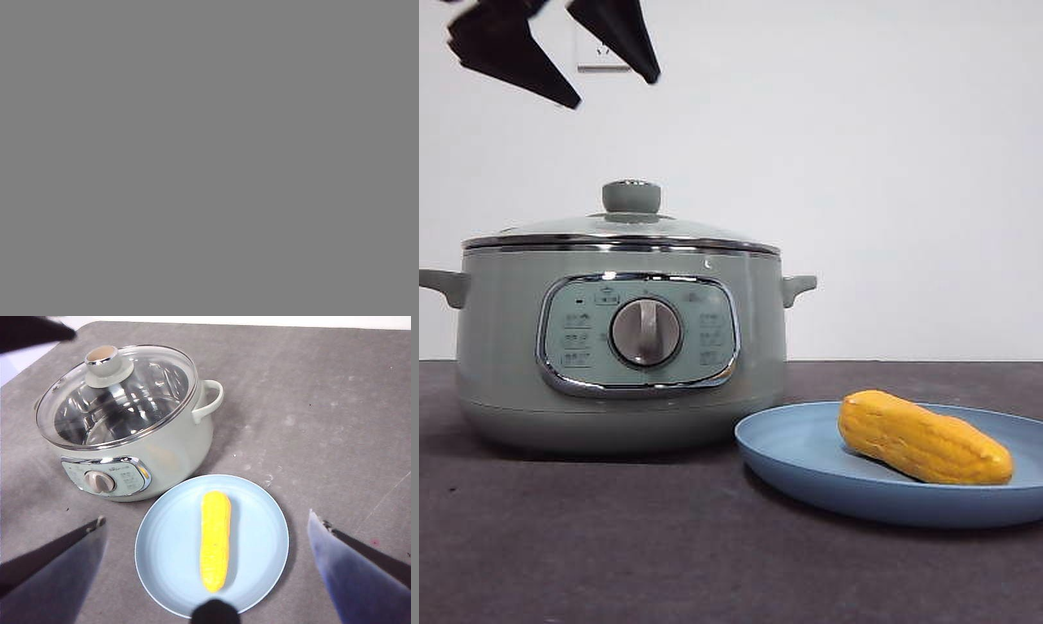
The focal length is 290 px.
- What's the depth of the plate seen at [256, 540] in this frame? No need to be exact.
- 38 centimetres.
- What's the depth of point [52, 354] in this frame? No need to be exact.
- 85 centimetres.
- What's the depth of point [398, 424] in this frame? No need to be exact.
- 46 centimetres.
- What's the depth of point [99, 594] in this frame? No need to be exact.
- 37 centimetres.
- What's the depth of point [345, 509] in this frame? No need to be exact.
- 39 centimetres.
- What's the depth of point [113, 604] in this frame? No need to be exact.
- 36 centimetres.
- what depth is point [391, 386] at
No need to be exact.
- 52 centimetres.
